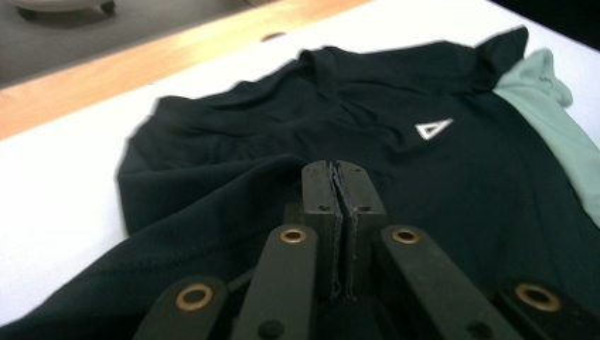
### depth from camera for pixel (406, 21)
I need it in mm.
Maybe 343 mm.

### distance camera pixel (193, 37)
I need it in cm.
Somewhere near 33.7 cm.

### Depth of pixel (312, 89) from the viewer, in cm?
Depth: 25.4 cm.

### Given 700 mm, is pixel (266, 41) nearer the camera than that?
Yes.

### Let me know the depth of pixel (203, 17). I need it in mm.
I'd estimate 1472 mm.

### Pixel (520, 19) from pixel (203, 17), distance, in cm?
It comes to 143.9 cm.

